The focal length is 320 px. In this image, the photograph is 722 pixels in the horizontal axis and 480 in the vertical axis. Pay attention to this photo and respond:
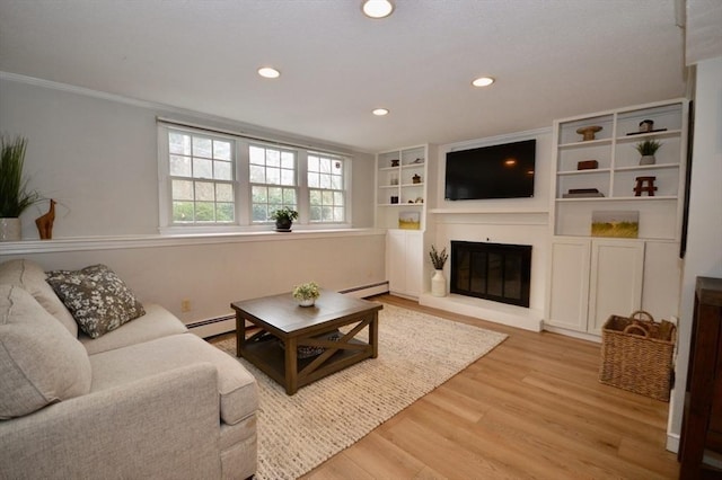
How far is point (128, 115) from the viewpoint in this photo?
287cm

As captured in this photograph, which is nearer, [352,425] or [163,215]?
[352,425]

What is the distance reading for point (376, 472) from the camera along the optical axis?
1544 mm

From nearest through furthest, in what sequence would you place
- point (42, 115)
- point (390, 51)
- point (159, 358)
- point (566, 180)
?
point (159, 358) → point (390, 51) → point (42, 115) → point (566, 180)

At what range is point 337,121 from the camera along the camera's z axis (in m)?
3.42

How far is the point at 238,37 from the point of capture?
1.81 m

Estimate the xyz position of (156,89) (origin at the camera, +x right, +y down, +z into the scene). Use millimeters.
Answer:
(-1655, -1218, 2588)

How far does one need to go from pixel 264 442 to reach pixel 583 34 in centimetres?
283

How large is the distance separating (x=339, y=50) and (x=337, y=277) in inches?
116

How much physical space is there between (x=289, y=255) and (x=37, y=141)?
2312 millimetres

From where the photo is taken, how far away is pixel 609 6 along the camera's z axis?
152 centimetres

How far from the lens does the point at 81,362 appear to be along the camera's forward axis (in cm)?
126

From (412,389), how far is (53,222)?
3.06 m

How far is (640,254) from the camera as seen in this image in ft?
9.49

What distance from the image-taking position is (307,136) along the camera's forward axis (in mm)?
4145

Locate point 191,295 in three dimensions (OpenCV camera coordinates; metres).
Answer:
(-1.62, 0.53, 3.05)

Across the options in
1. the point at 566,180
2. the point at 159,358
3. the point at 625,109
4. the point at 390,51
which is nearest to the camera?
the point at 159,358

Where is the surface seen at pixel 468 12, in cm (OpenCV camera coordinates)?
(53, -112, 158)

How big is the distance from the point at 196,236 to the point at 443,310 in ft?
9.97

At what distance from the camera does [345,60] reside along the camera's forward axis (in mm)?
2064

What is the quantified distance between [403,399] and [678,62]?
9.30 feet

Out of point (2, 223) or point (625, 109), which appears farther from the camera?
point (625, 109)

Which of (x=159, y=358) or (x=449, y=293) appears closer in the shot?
(x=159, y=358)
